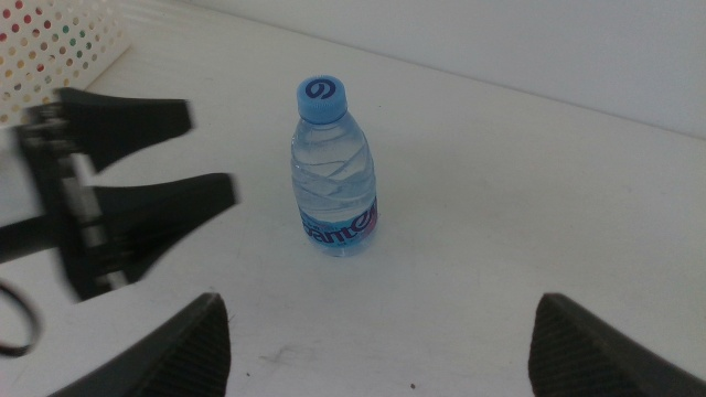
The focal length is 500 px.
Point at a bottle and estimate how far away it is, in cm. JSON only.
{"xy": [332, 159], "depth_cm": 33.5}
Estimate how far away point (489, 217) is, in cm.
46.2
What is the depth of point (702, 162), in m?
0.491
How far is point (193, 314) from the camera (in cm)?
10.2
